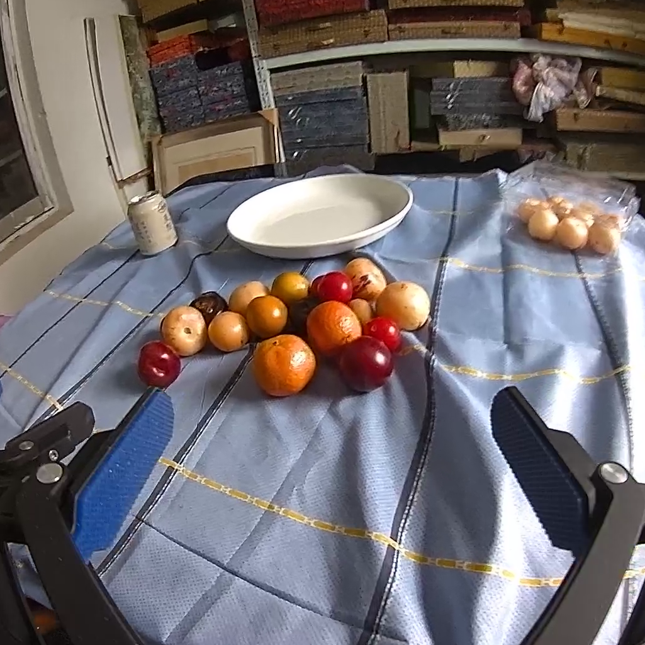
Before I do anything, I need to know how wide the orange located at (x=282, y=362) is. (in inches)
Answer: 1.9 in, roughly.
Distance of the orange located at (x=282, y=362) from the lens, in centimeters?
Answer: The orange located at (x=282, y=362) sits about 27.5 cm away.
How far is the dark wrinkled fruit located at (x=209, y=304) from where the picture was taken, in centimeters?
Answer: I'd estimate 38.4 cm.
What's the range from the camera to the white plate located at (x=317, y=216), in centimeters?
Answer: Maybe 58.2 cm.
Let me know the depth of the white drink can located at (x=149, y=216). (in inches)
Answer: It's about 21.1 in away.
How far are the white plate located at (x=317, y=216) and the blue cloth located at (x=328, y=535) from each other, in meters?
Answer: That's roughly 0.464 m.
